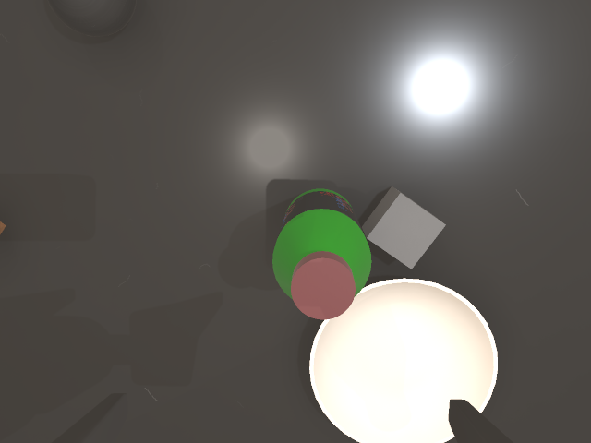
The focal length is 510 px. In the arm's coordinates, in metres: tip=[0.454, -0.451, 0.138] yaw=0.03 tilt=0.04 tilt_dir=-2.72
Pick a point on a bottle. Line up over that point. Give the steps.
Bottle: at (320, 254)
Spot straight below the gripper: (301, 276)
Gap right in the image ≈ 0.008 m
Gap up in the image ≈ 0.009 m
Image right, in the arm's axes = (cos(yaw), sin(yaw)) = (cos(0.03), sin(0.03)) = (1.000, 0.030)
Image up, in the arm's axes = (-sin(yaw), cos(yaw)) = (-0.030, 1.000)
Move = gap right × image right + gap up × image up = 0.008 × (1.000, 0.030) + 0.009 × (-0.030, 1.000) = (0.008, 0.009) m
Target = tip + move = (0.454, -0.451) + (0.008, 0.009) = (0.462, -0.442) m
Length of the move = √(0.008² + 0.009²) = 0.012 m
Already lined up (within 0.02 m)? 0.012 < 0.02, so yes
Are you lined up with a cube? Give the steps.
Cube: at (402, 227)
Spot straight below the gripper: (301, 276)
Gap right in the image ≈ 0.066 m
Gap up in the image ≈ 0.001 m
Image right, in the arm's axes = (cos(yaw), sin(yaw)) = (cos(0.03), sin(0.03)) = (1.000, 0.030)
Image up, in the arm's axes = (-sin(yaw), cos(yaw)) = (-0.030, 1.000)
Move = gap right × image right + gap up × image up = 0.066 × (1.000, 0.030) + 0.001 × (-0.030, 1.000) = (0.066, 0.003) m
Target = tip + move = (0.454, -0.451) + (0.066, 0.003) = (0.520, -0.448) m
Length of the move = √(0.066² + 0.003²) = 0.066 m
Lined up (within 0.02 m)? 0.066 ≥ 0.02, so no
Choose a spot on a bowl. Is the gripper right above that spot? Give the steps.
Bowl: at (403, 362)
Spot straight below the gripper: (301, 276)
Gap right in the image ≈ 0.079 m
Gap up in the image ≈ -0.115 m
Image right, in the arm's axes = (cos(yaw), sin(yaw)) = (cos(0.03), sin(0.03)) = (1.000, 0.030)
Image up, in the arm's axes = (-sin(yaw), cos(yaw)) = (-0.030, 1.000)
Move = gap right × image right + gap up × image up = 0.079 × (1.000, 0.030) + (-0.115) × (-0.030, 1.000) = (0.082, -0.113) m
Target = tip + move = (0.454, -0.451) + (0.082, -0.113) = (0.536, -0.564) m
Length of the move = √(0.082² + (-0.113)²) = 0.140 m
Lined up (within 0.02 m)? 0.140 ≥ 0.02, so no
